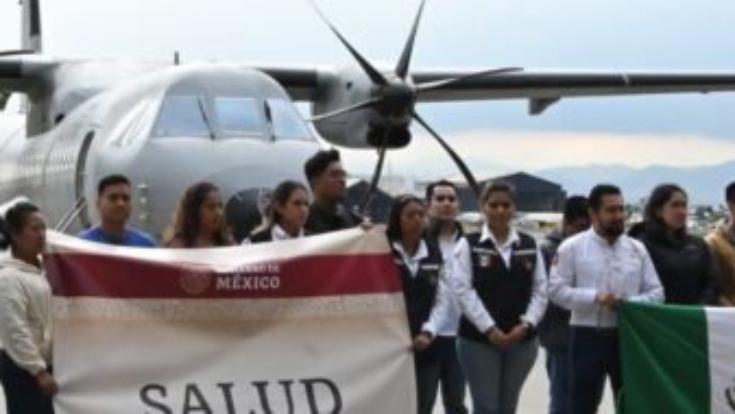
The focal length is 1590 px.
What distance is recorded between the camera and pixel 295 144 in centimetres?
1474

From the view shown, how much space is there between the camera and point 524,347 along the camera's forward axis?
883 centimetres

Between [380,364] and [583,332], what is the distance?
1238 mm

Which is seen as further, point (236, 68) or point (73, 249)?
point (236, 68)

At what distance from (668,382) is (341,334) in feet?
6.08

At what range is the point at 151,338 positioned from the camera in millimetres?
7846

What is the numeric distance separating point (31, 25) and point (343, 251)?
73.0 feet

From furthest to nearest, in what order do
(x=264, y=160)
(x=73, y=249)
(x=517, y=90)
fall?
(x=517, y=90) → (x=264, y=160) → (x=73, y=249)

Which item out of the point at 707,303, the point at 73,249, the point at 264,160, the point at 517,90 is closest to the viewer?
the point at 73,249

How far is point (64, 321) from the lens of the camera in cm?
767

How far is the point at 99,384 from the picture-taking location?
25.1ft

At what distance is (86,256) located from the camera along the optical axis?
25.6 ft

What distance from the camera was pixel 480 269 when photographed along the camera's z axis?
8808 millimetres

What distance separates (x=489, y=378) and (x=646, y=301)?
37.0 inches

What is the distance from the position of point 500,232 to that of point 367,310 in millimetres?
1061

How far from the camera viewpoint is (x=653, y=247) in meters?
9.20

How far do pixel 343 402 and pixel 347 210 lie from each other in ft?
5.14

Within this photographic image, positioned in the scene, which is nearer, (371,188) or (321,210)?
(321,210)

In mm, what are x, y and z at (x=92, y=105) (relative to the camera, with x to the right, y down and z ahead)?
(-3033, -1121, 17438)

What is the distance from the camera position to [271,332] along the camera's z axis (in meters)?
8.08

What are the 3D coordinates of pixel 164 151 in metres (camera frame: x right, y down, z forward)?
(-1.89, -0.52, 14.77)

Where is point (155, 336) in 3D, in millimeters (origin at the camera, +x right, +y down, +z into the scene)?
(-1046, 644, 7855)

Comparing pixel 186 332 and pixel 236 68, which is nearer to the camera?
pixel 186 332
